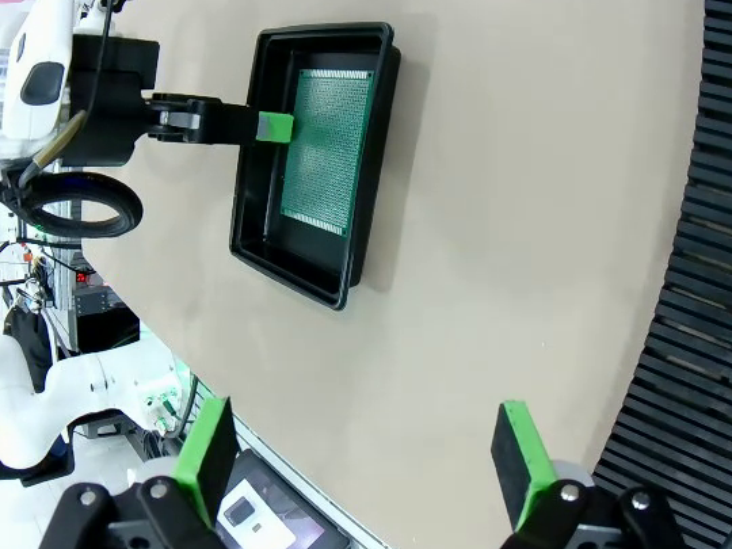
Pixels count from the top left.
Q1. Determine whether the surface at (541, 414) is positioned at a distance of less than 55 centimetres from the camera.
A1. yep

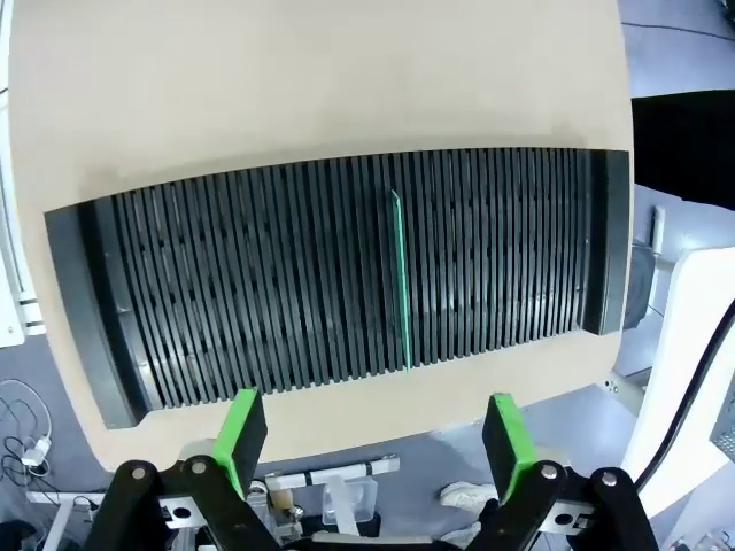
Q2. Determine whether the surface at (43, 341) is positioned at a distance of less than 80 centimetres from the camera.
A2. nope

